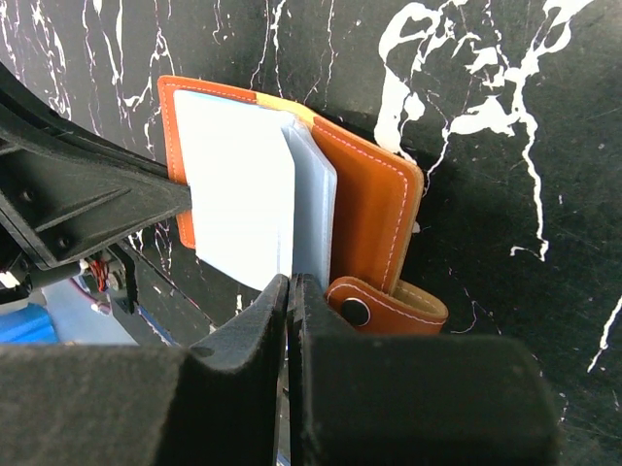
Work out how far the point at (105,203) is from the camera's viewpoint.
[A] 20.3 centimetres
[B] 14.3 centimetres
A
How far away does the point at (85,33) sit from the point where this was shot?
[A] 26.2 centimetres
[B] 89.4 centimetres
[C] 48.4 centimetres
[D] 165.0 centimetres
A
At what distance from the camera does the point at (3,172) appear?
[A] 17.4 centimetres
[B] 30.0 centimetres
A
For this image, determine the depth of the point at (109,285).
[A] 37.0 centimetres
[B] 70.0 centimetres
A
how far behind the point at (261,116), depth-wise, is the point at (159,157)?
[A] 28.3 centimetres
[B] 5.1 centimetres
[C] 9.1 centimetres
[D] 16.0 centimetres
C
